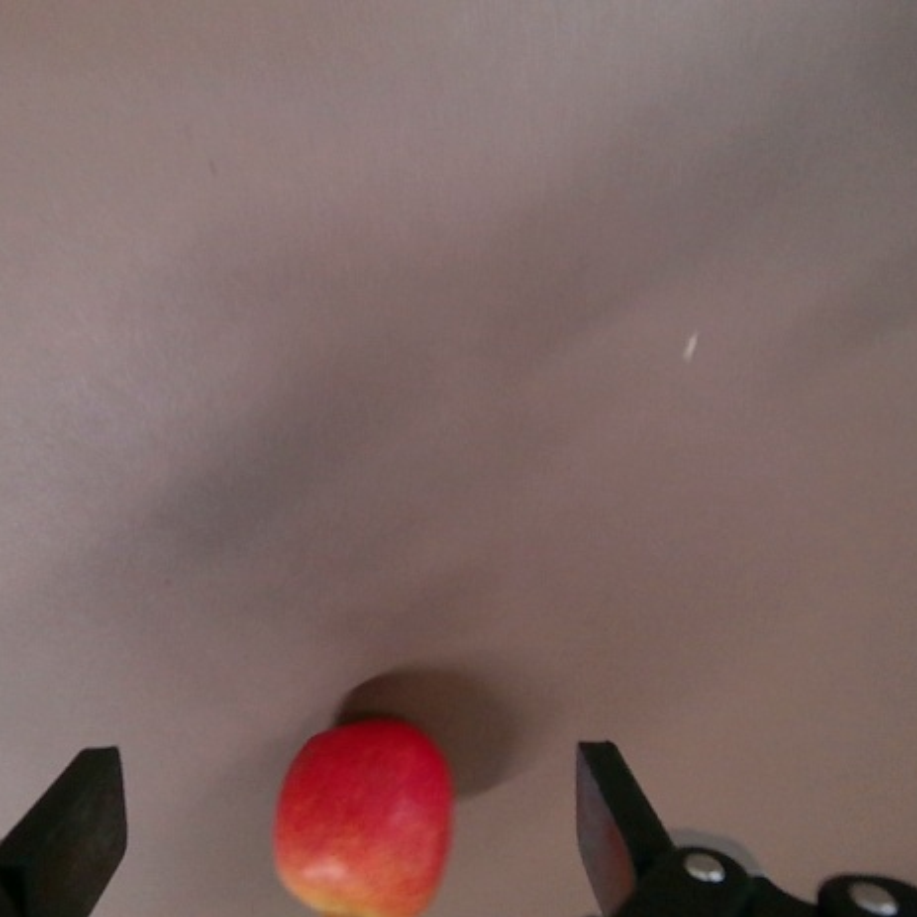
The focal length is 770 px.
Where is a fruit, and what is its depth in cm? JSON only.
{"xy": [363, 826], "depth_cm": 28.9}
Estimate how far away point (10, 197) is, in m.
0.26
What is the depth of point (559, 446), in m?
0.28
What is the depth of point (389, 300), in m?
0.26
